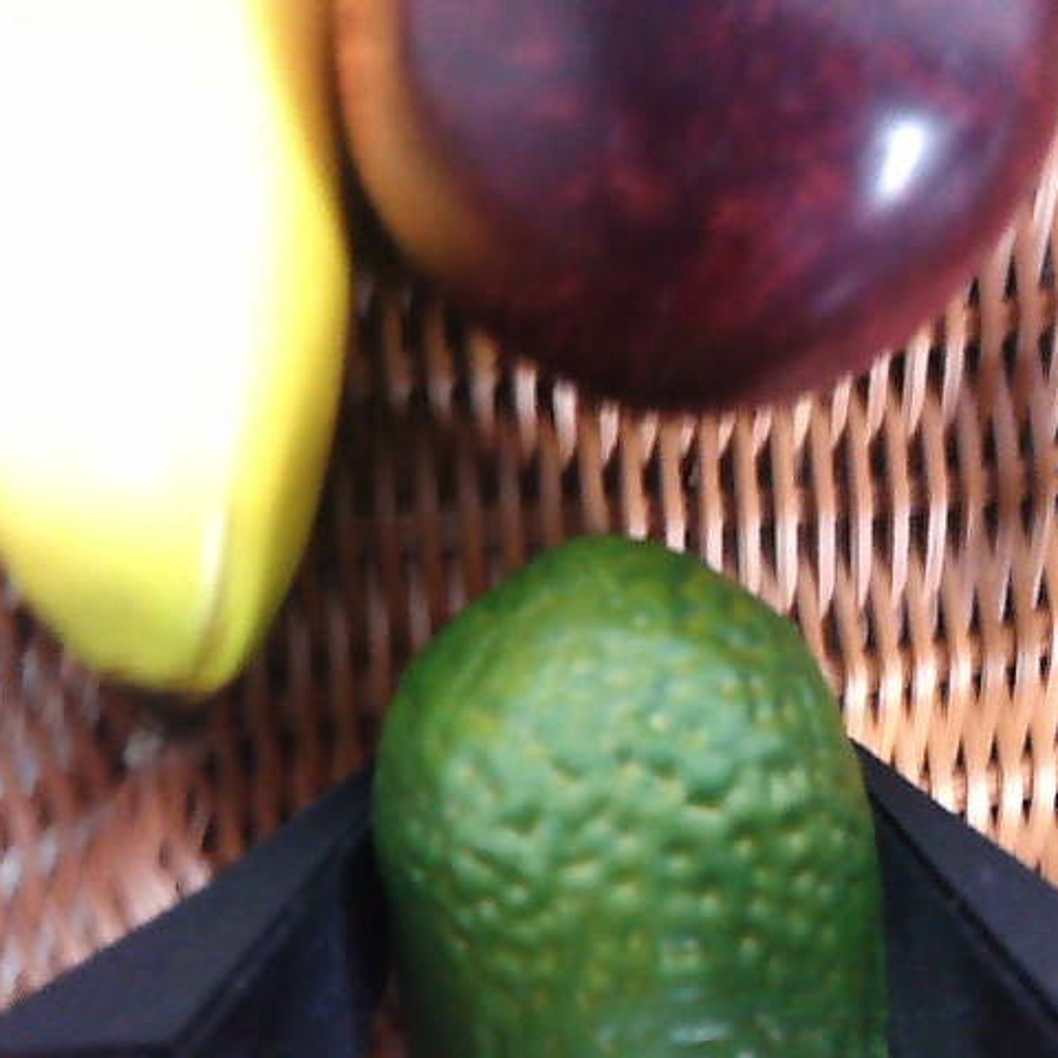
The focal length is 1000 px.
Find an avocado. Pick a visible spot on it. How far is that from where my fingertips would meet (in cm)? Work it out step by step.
Where the fingertips would meet: at (635, 770), depth ≈ 12.3 cm
Avocado: at (631, 818), depth ≈ 8.2 cm
Ahead = object depth - fingertip depth = 8.2 - 12.3 = -4.1 cm
Right of the fingertips ≈ -0.1 cm
Down from the fingertips ≈ -0.6 cm
Straight-line distance = √(ahead² + right² + down²) = √((-4.1)² + (-0.1)² + (-0.6)²) = 4.1 cm
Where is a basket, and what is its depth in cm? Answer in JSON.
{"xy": [1052, 554], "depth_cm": 14.1}
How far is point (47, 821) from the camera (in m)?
0.127
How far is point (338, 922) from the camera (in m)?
0.094
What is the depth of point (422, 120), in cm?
8.2
